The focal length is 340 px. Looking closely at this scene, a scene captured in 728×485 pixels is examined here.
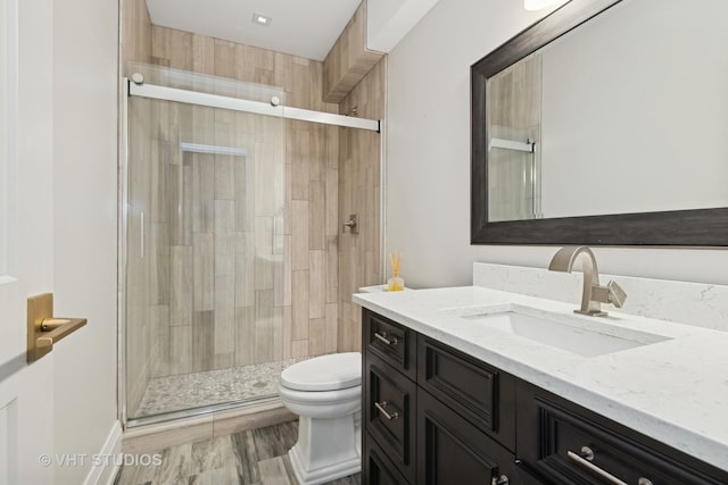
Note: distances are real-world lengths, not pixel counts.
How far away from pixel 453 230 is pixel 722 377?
1.25 metres

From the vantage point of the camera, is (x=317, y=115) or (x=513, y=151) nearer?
(x=513, y=151)

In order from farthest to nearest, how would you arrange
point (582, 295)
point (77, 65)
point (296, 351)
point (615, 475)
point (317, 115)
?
point (296, 351) → point (317, 115) → point (77, 65) → point (582, 295) → point (615, 475)

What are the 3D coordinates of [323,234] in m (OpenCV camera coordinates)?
(-0.37, -0.07, 3.13)

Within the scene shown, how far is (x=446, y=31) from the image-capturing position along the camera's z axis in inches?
70.2

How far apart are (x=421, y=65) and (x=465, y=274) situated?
1236mm

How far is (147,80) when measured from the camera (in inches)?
75.9

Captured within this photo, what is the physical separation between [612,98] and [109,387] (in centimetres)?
236

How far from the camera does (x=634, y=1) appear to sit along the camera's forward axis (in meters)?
1.02

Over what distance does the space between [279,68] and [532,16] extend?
7.30 feet

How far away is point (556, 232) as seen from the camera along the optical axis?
1229 mm

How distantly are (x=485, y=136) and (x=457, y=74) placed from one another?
41 centimetres

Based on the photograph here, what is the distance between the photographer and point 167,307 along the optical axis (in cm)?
194

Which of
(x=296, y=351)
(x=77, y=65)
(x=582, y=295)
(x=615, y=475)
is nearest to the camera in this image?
(x=615, y=475)

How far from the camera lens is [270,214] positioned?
2.11 m

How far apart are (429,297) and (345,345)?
191cm

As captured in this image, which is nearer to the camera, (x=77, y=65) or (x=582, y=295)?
(x=582, y=295)

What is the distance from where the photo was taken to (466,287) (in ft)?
4.87

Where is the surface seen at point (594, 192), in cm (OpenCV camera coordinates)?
(75, -16, 113)

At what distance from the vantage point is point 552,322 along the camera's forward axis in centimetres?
105

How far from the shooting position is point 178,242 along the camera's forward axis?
6.34 ft

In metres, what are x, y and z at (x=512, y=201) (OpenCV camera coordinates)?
(0.61, -0.17, 1.43)

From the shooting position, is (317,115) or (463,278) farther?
(317,115)
